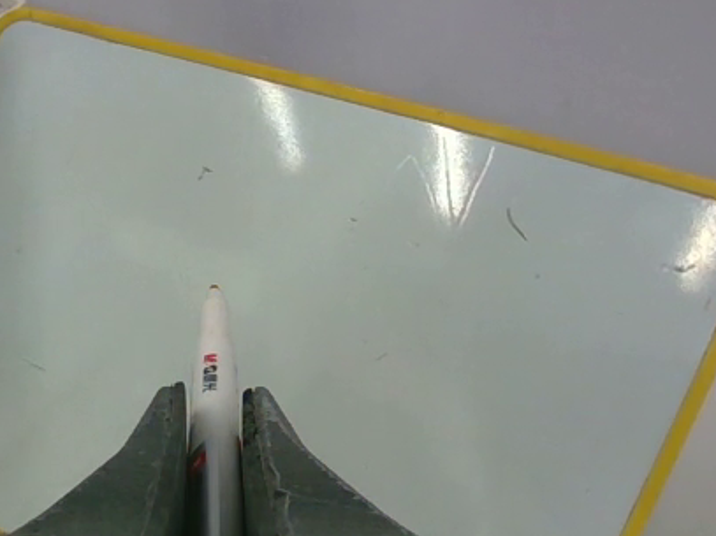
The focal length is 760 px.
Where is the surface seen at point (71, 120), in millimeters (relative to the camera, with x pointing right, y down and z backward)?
(-136, -71, -349)

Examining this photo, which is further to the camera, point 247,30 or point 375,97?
point 247,30

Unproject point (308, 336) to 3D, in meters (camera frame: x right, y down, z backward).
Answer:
(-0.022, 0.029, -0.324)

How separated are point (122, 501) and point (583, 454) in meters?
0.24

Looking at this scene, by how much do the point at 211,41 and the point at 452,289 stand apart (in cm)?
57.2

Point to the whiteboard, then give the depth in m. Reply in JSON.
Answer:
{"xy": [365, 227], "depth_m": 0.314}

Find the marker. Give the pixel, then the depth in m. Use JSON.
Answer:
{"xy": [213, 352], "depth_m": 0.168}

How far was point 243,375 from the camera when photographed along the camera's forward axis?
33.4 cm

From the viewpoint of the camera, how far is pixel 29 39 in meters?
0.35

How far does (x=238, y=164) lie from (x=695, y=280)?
0.18 m

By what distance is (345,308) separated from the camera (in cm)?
31.9

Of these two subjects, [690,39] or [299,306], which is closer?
[299,306]

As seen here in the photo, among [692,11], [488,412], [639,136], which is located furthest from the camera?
[639,136]

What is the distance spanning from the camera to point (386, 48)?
2.394ft

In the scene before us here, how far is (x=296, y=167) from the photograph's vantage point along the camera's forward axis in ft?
1.05

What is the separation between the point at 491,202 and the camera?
0.30 m

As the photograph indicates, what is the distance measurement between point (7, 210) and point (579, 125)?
51.5 cm

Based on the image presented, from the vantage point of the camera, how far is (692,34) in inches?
25.14

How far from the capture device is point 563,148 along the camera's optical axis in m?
0.29
